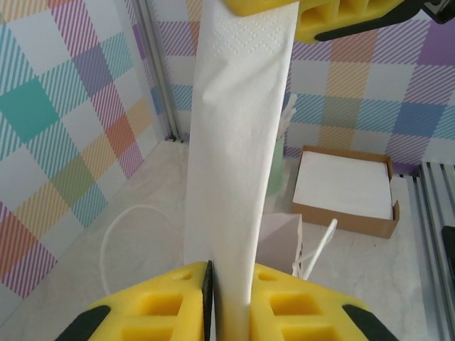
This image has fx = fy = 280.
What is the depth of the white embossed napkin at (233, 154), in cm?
8.4
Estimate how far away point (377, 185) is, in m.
0.62
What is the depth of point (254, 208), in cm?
7.4
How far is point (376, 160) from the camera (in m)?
0.68
